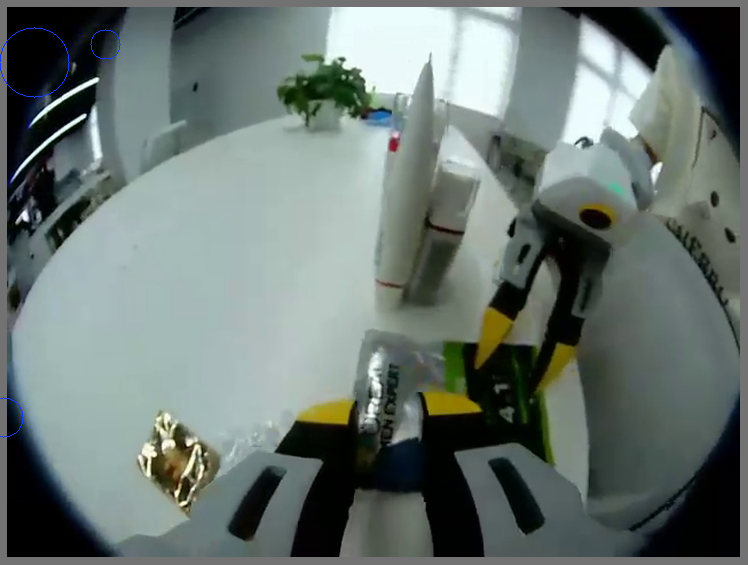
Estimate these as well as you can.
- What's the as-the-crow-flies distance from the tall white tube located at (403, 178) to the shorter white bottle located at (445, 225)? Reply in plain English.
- The vector from the tall white tube located at (403, 178) to the shorter white bottle located at (445, 225) has a length of 4.9 cm.
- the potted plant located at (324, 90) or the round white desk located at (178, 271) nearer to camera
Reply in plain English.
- In the depth comparison of the potted plant located at (324, 90) and the round white desk located at (178, 271), the closer one is the round white desk.
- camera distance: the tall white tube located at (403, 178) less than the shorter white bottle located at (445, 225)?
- yes
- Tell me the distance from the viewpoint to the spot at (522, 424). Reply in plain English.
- The spot at (522, 424) appears at a camera distance of 14.0 cm.
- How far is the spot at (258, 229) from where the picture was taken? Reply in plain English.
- Seen from the camera, the spot at (258, 229) lies at a depth of 28.1 cm.
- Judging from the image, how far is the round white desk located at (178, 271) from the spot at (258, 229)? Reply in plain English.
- The distance from the round white desk located at (178, 271) to the spot at (258, 229) is 11.8 cm.
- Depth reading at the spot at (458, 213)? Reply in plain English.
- Looking through the camera, the spot at (458, 213) is about 15.4 cm away.
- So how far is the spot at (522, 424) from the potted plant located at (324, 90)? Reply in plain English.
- A straight line from the spot at (522, 424) to the potted plant located at (324, 90) would be 98.3 cm long.
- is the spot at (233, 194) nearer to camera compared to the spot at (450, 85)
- yes
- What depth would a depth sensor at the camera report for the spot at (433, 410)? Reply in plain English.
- The spot at (433, 410) appears at a camera distance of 8.4 cm.
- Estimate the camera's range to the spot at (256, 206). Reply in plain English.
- The z-distance from the camera to the spot at (256, 206) is 32.4 cm.
